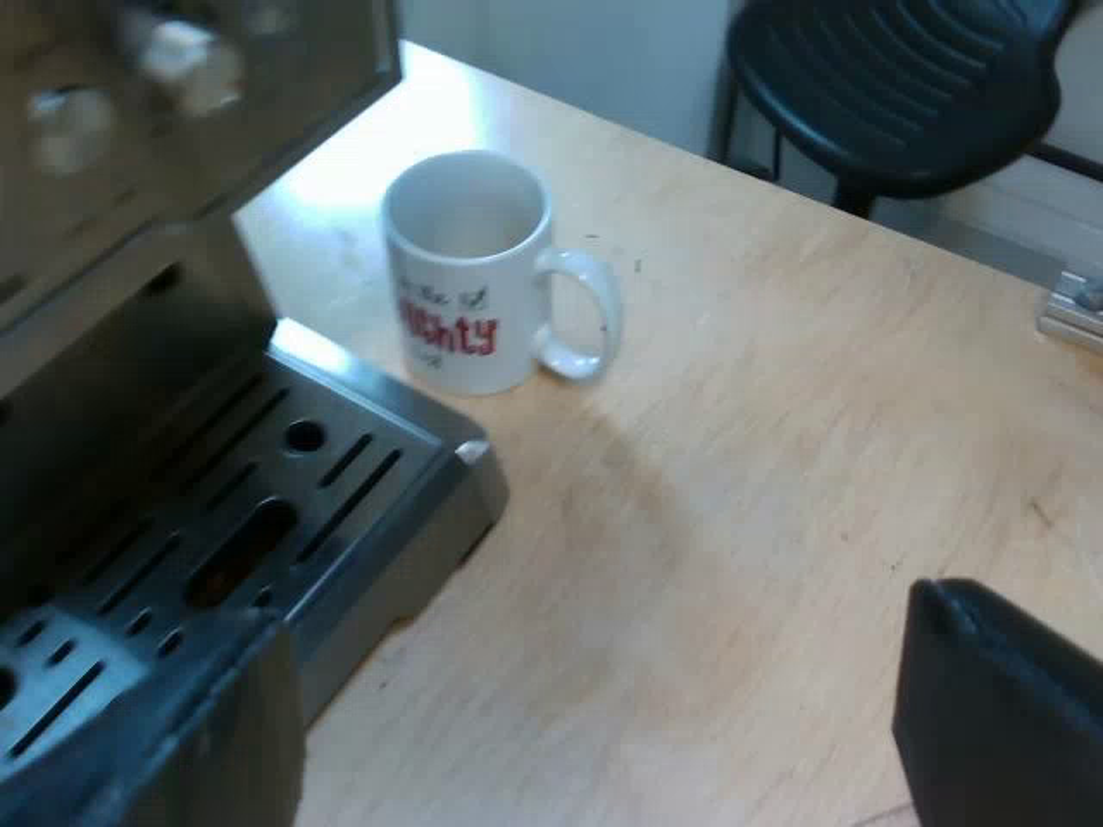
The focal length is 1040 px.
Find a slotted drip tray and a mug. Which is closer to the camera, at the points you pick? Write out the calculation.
Slotted drip tray: pixel (278, 472), depth ≈ 43.3 cm
Mug: pixel (466, 323), depth ≈ 49.0 cm
Depths: 43.3 < 49.0
Closer to the camera: slotted drip tray
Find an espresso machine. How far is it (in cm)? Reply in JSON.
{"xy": [231, 500], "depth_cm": 42.5}
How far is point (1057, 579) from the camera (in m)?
0.47
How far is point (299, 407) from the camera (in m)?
0.46
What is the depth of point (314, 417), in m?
0.45
